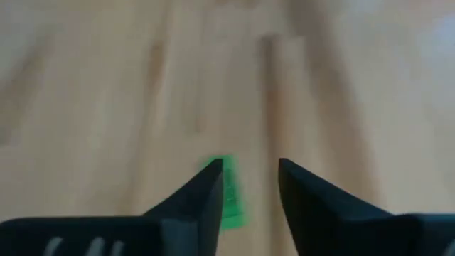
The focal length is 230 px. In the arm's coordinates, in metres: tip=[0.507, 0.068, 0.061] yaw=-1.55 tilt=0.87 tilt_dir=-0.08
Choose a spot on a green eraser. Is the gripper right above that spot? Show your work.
Green eraser: pixel (232, 217)
Spot straight below the gripper: (235, 197)
Gap right in the picture ≈ -0.001 m
Gap up in the picture ≈ -0.014 m
Picture right, in the arm's axes = (cos(yaw), sin(yaw)) = (cos(-1.55), sin(-1.55)) = (0.021, -1.000)
Picture up, in the arm's axes = (-sin(yaw), cos(yaw)) = (1.000, 0.021)
Move = gap right × picture right + gap up × picture up = -0.001 × (0.021, -1.000) + (-0.014) × (1.000, 0.021) = (-0.014, 0.001) m
Goal = tip + move = (0.507, 0.068) + (-0.014, 0.001) = (0.493, 0.069) m
Length of the move = √((-0.014)² + 0.001²) = 0.014 m
Lined up (within 0.02 m)? 0.014 < 0.02, so yes
